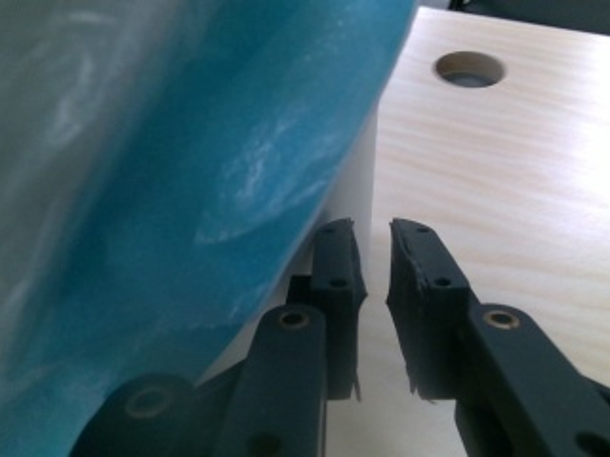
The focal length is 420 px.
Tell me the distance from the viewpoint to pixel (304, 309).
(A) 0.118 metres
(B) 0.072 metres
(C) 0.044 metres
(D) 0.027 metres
B
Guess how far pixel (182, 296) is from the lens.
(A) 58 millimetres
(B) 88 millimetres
B
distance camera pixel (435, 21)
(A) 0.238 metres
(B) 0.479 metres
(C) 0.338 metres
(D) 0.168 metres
C
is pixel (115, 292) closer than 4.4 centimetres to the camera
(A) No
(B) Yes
A
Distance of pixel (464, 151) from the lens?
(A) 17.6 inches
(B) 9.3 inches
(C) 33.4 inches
B
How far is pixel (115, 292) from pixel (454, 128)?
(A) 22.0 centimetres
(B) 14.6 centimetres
A
